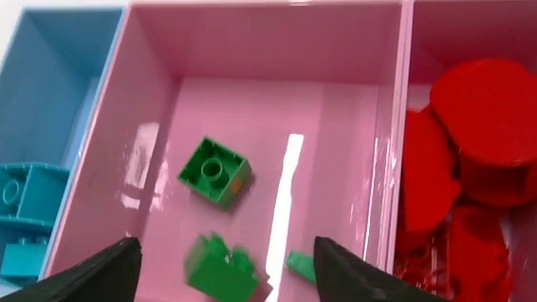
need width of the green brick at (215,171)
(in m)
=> I'd put it at 0.038 m.
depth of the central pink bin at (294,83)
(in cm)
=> Roughly 25.1 cm from the viewpoint.
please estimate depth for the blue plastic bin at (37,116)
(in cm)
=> Approximately 25.7 cm.
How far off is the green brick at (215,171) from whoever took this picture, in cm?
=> It's about 22.9 cm away.
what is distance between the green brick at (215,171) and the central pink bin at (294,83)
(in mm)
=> Around 84 mm, point to point.
